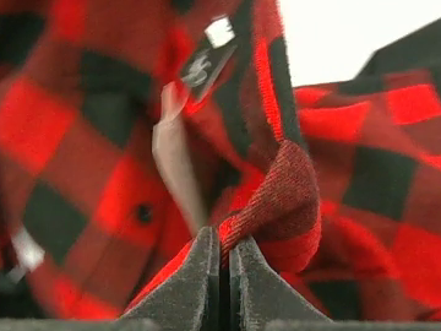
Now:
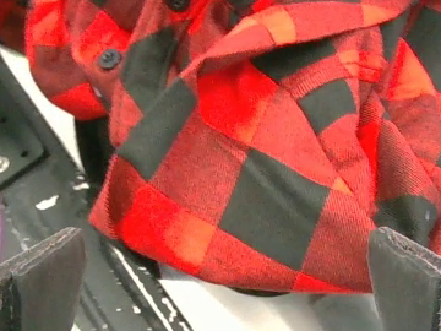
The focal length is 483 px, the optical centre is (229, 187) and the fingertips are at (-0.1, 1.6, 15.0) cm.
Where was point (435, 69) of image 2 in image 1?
[387, 203]
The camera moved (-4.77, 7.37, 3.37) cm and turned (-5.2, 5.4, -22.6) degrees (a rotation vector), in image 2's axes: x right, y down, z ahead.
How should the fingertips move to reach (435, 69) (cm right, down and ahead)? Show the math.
Same point in image 1: (387, 203)
Lens distortion: small
Without the rotation = (387, 203) rotated by (5.2, -5.4, 22.6) degrees = (329, 209)
Disparity in y = 209 − 69 = 140 px
Pixels from centre = 209 − 187 = 22 px
Depth = (focal length × move down − pixels from centre × move ahead) / disparity = (483 × 7.37 − 22 × 3.37) / 140 = (3559.71 − 74.14) / 140 = 3485.57 / 140 = 24.9 cm
Right of the camera = (x − centre x) × depth / focal length = (435 − 229) × 24.9 / 483 = 10.6 cm
Down from the camera = (y − centre y) × depth / focal length = (69 − 187) × 24.9 / 483 = -6.1 cm
From the fingertips = (right, down, depth) − fingertips = (10.6, -6.1, 24.9) − (-0.1, 1.6, 15.0) = (10.7, -7.7, 9.9) cm
Between the fingers? no
